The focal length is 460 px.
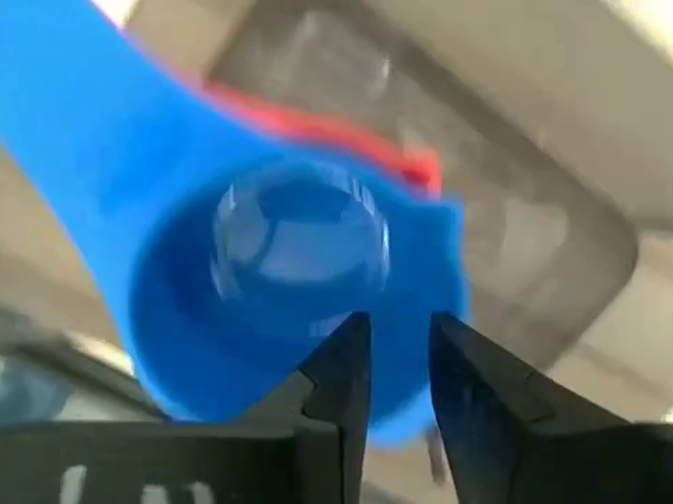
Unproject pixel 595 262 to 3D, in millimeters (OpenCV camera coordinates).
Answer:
(101, 4, 171)

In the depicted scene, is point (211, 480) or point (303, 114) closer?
point (211, 480)

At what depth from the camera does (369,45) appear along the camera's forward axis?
0.520ft

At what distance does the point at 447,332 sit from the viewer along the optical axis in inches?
3.53

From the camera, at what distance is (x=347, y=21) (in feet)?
0.52

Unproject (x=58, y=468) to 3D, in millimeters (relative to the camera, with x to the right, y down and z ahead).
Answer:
(-22, 17, 36)

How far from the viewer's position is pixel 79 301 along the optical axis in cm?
19.0

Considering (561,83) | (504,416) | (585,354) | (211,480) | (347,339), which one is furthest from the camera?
(585,354)

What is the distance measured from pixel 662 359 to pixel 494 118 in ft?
0.40

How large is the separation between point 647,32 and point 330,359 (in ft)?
0.53

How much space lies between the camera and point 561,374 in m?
0.18

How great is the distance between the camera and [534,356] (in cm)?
18.2

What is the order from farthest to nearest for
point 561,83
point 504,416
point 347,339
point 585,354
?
point 585,354 > point 561,83 > point 347,339 > point 504,416

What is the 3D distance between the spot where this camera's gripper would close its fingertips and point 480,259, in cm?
7.8

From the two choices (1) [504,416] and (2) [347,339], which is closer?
(1) [504,416]

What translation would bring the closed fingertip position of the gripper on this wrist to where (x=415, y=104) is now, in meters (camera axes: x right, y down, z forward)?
(0.013, -0.072, 0.054)

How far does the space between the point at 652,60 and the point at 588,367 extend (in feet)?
0.39

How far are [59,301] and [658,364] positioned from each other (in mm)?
248

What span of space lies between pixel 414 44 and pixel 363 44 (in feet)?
0.06

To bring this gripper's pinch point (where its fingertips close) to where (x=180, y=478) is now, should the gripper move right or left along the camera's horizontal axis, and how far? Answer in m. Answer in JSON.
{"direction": "left", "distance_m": 0.028}

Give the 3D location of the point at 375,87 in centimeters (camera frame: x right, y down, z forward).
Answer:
(1.4, -5.9, 16.2)

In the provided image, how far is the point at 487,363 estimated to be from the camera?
0.248ft

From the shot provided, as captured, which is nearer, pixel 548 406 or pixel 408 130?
pixel 548 406

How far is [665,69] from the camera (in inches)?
6.02

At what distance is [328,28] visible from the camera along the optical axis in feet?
0.52

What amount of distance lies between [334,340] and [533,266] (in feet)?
0.39

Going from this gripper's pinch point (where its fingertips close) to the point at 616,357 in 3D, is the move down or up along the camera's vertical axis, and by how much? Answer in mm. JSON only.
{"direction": "down", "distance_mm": 24}
